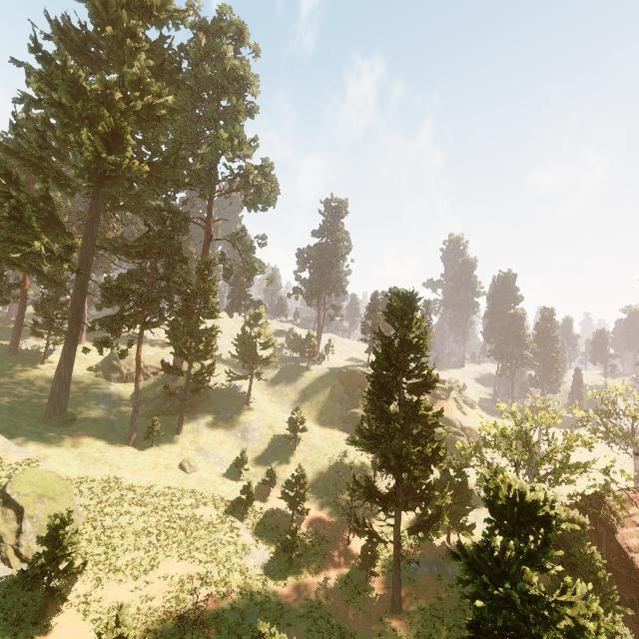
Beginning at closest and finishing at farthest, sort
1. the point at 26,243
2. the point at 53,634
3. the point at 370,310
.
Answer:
the point at 53,634 → the point at 26,243 → the point at 370,310

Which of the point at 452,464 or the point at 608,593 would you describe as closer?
the point at 608,593

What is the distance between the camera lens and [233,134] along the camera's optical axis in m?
43.8

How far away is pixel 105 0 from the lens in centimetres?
3653

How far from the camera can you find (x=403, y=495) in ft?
81.6

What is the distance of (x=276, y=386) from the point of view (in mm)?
62781

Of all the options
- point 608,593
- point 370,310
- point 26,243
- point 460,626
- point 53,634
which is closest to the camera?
point 53,634

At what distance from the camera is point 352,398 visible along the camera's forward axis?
56625 millimetres

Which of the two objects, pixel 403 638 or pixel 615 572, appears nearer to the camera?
pixel 403 638

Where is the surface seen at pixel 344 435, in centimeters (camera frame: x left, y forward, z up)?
(-410, 5150, -1875)

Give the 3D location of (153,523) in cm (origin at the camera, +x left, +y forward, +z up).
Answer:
(1452, 2791, -1783)

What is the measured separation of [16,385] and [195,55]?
50.0 m

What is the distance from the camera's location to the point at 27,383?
42.3 m

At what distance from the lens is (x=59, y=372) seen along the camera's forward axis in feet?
124

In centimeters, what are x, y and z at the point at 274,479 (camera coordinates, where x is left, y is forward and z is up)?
(518, 3644, -1828)

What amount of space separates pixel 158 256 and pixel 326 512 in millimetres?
37046

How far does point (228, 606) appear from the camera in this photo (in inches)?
870

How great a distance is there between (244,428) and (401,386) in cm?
2990

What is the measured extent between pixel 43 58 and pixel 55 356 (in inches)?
1580

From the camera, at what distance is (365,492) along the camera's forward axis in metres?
24.3

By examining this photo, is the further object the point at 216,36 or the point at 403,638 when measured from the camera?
the point at 216,36

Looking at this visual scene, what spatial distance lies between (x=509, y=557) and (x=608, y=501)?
19992mm

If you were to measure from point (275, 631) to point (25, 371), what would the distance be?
5020cm
